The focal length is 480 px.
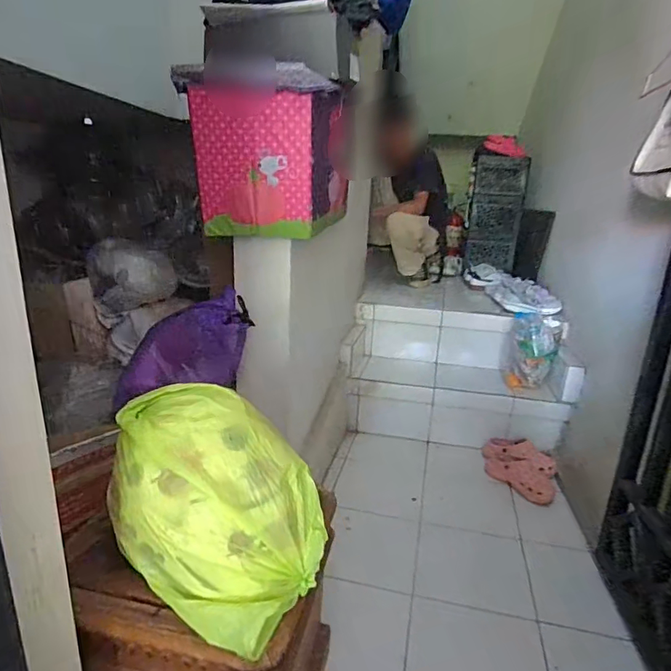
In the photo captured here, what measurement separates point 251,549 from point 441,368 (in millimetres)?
1162

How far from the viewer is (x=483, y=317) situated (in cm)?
158.3

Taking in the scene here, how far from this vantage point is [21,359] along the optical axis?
0.41 meters

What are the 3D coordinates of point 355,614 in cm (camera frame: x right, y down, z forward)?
(5.3, 75.0, 124.5)

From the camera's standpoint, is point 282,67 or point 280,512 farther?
point 282,67

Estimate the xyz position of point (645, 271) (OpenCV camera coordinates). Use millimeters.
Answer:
(777, -159, 1206)

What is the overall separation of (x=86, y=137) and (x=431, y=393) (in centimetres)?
133.2

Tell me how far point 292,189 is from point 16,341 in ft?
2.24

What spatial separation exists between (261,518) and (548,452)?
3.617 ft

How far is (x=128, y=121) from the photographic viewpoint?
147.9cm

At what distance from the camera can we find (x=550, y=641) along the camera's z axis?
93.7cm

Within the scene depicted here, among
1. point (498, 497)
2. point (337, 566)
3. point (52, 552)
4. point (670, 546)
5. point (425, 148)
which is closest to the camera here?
point (52, 552)

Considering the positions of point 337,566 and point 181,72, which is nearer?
point 181,72

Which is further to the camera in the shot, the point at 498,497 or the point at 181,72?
the point at 498,497

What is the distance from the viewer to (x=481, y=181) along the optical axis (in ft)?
6.39

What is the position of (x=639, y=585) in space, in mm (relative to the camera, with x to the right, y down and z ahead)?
(568, 469, 872)

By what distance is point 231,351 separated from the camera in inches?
40.04

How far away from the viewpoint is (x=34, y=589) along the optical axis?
0.44 m

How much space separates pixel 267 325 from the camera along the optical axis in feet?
3.68

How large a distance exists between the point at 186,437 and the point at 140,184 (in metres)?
1.24

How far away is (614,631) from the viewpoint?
0.93m

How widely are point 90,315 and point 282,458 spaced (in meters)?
0.95

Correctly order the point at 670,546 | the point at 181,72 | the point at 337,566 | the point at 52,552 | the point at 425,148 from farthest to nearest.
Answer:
the point at 425,148 → the point at 337,566 → the point at 181,72 → the point at 670,546 → the point at 52,552
